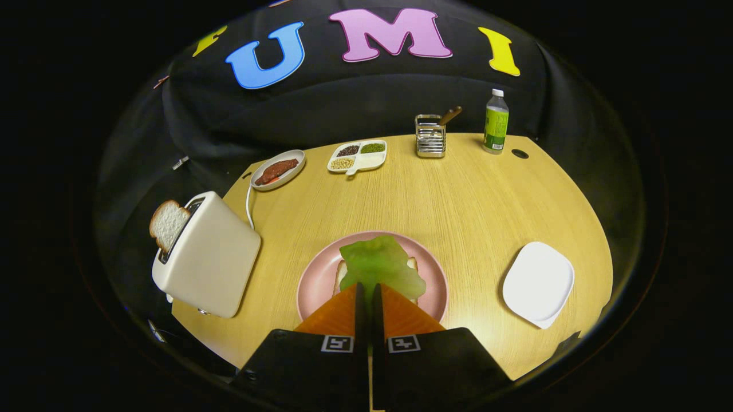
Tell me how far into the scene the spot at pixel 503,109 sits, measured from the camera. 31.0 centimeters
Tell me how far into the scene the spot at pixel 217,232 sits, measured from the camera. 22.3 centimeters
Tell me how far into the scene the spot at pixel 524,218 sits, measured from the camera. 27.1 centimeters
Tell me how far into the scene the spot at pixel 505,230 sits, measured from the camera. 26.5 centimeters
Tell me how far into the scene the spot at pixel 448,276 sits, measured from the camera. 23.2 centimeters
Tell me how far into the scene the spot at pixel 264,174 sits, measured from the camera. 53.2 centimeters
